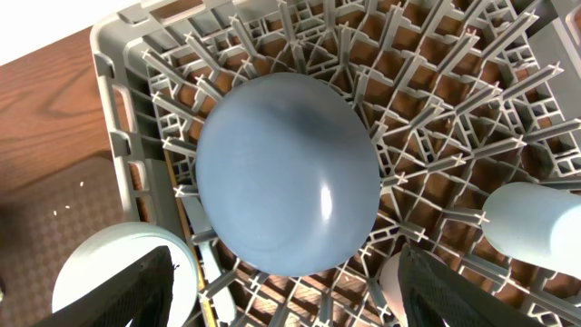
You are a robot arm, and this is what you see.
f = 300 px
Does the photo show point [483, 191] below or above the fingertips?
Above.
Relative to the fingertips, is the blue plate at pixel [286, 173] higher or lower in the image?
Higher.
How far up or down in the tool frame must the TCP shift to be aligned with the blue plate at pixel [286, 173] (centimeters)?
Down by 3.3 cm.
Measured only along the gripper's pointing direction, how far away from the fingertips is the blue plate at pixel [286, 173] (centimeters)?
Around 13.6 cm.
